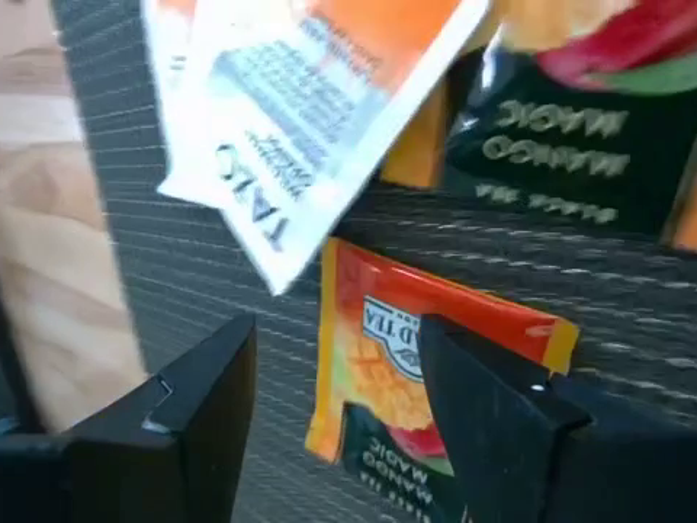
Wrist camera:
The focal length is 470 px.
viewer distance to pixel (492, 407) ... 7.8 cm.
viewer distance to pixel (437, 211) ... 10.6 cm.
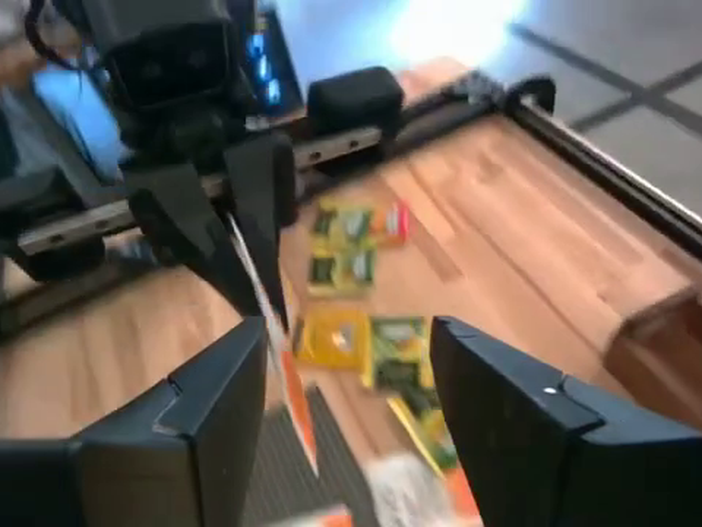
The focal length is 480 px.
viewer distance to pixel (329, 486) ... 39.7 cm.
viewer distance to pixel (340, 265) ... 53.9 cm.
